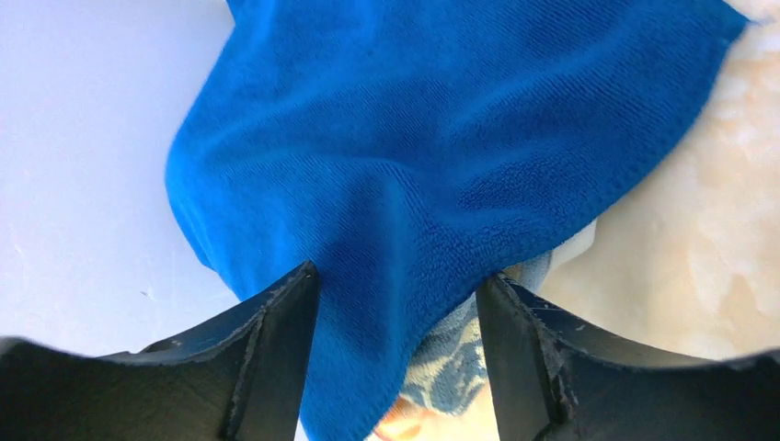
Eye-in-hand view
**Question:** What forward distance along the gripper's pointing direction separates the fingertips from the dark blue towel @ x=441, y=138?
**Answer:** About 3.8 centimeters, forward only.

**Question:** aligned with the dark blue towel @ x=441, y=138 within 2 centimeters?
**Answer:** No.

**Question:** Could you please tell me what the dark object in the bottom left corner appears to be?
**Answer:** It appears to be one of the gripper's black fingers.

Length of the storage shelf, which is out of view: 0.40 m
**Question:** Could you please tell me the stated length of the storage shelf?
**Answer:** The storage shelf is stated to be 0.40 m long.

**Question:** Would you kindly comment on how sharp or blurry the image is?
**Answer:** The image is rather soft and blurry overall.

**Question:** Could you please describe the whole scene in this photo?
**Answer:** A piece of blue fabric is draped across the middle of the view, with a patterned grey and cream cloth partly visible beneath it. Two dark gripper fingers reach in from the bottom corners, and the background is pale, with a white area on the left and a cream, mottled surface on the right.

